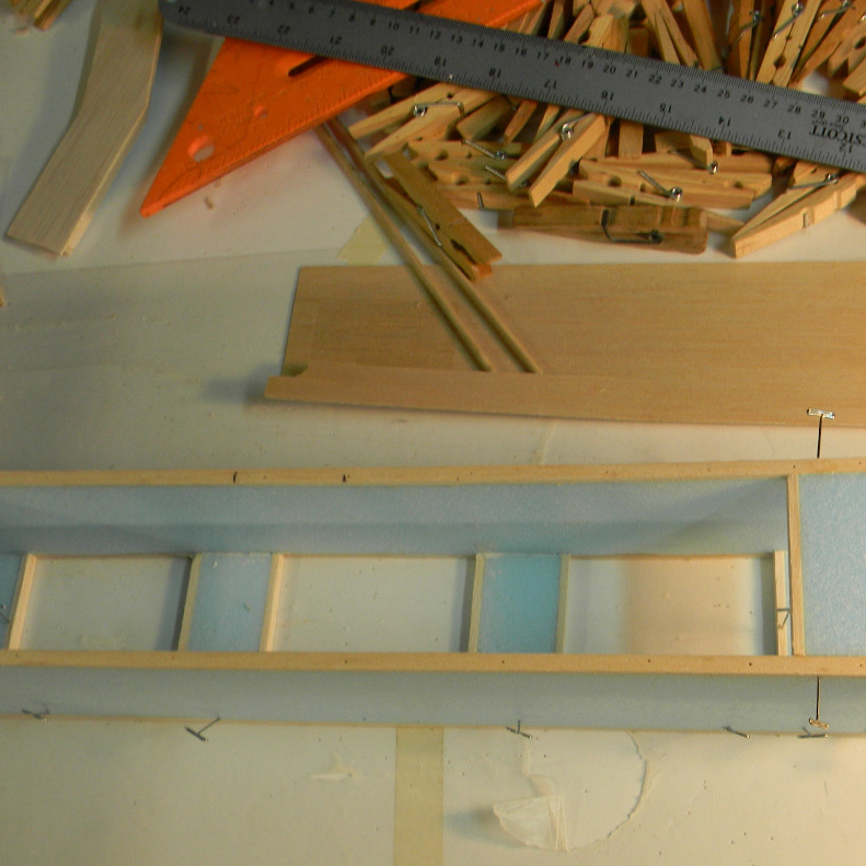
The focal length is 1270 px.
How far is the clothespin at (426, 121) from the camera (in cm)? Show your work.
Endpoints: (365, 155), (492, 93)
True span ≈ 6.3 cm
Span in the image = sqrt((492 - 365)^2 + (155 - 93)^2) = 141 px
Depth = focal length * true span / span in the image = 1270 * 6.3 / 141 = 56.7 cm
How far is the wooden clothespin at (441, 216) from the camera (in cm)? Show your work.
Endpoints: (384, 157), (490, 270)
True span ≈ 6.7 cm
Span in the image = sqrt((490 - 384)^2 + (270 - 157)^2) = 155 px
Depth = focal length * true span / span in the image = 1270 * 6.7 / 155 = 54.9 cm
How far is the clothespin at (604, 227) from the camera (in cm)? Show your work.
Endpoints: (502, 213), (707, 240)
True span ≈ 8.7 cm
Span in the image = sqrt((707 - 502)^2 + (240 - 213)^2) = 207 px
Depth = focal length * true span / span in the image = 1270 * 8.7 / 207 = 53.4 cm
